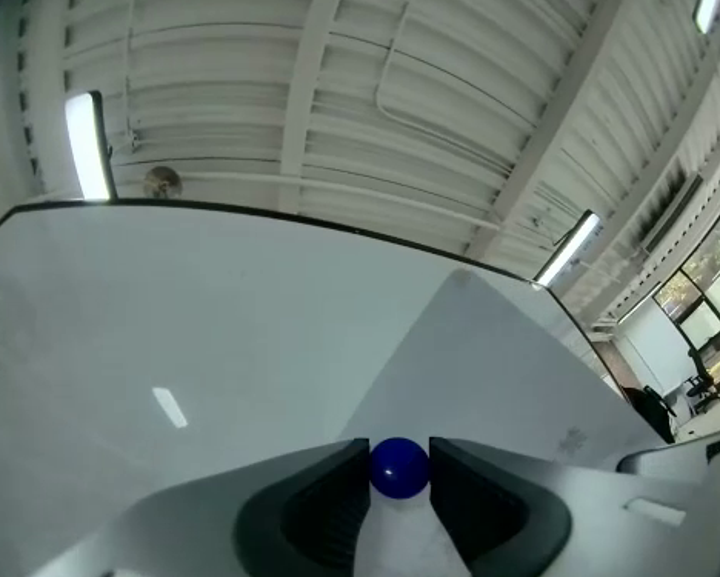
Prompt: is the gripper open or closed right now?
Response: it's mostly closed, with its fingers pinched around something.

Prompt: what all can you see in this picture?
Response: a gripper holding a round blue object, a big white board, ceiling lights, white ceiling beams, windows and an office chair.

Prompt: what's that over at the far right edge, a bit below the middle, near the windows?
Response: a black office chair

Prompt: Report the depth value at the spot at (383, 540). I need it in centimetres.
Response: 9.0 centimetres

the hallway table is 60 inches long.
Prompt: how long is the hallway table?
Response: 60 inches

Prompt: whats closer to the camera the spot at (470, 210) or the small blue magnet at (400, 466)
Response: The small blue magnet at (400, 466)

